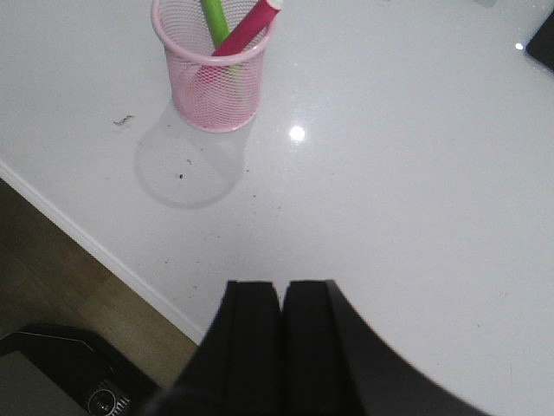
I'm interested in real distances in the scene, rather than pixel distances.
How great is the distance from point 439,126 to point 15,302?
1.004 meters

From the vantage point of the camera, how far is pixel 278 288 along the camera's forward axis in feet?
1.127

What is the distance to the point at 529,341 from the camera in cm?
34.8

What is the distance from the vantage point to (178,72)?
328 mm

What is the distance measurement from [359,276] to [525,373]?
146 mm

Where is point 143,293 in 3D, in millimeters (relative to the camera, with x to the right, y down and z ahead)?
(-101, 73, 330)

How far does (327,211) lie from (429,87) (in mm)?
182

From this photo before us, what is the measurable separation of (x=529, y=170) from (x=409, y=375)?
409mm

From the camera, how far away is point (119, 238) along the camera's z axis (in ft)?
1.129

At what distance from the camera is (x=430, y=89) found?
441 mm

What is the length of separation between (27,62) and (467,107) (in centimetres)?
42.8

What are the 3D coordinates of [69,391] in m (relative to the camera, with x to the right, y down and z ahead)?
(-0.435, 0.410, 0.914)

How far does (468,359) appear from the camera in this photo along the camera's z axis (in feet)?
1.106

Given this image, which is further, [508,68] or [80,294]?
[80,294]

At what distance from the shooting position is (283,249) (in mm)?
356

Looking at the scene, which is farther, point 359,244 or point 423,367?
point 359,244

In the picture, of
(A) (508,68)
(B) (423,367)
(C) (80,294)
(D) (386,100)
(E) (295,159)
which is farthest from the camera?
(C) (80,294)

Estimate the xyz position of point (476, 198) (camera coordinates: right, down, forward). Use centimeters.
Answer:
(18.7, 0.0, 39.6)

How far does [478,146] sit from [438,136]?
40 millimetres

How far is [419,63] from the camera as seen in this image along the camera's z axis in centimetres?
45.3

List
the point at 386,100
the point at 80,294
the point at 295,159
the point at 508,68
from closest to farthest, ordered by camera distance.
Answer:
the point at 295,159, the point at 386,100, the point at 508,68, the point at 80,294

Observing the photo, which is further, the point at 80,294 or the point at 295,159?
the point at 80,294

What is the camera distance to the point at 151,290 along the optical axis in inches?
13.02
